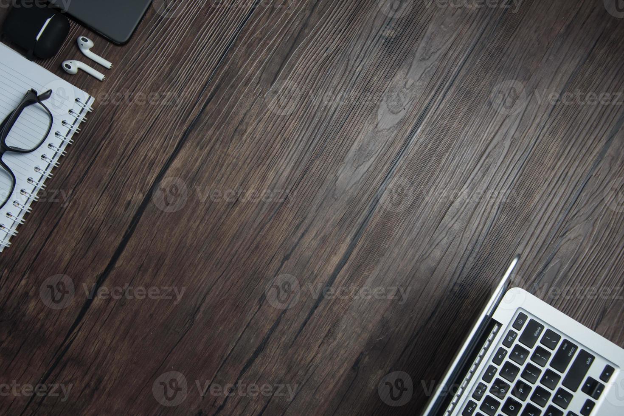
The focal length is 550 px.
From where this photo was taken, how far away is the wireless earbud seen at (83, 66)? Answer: Looks like 54.5 centimeters.
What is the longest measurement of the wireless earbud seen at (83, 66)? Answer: I make the wireless earbud seen at (83, 66) about 4.4 centimeters.
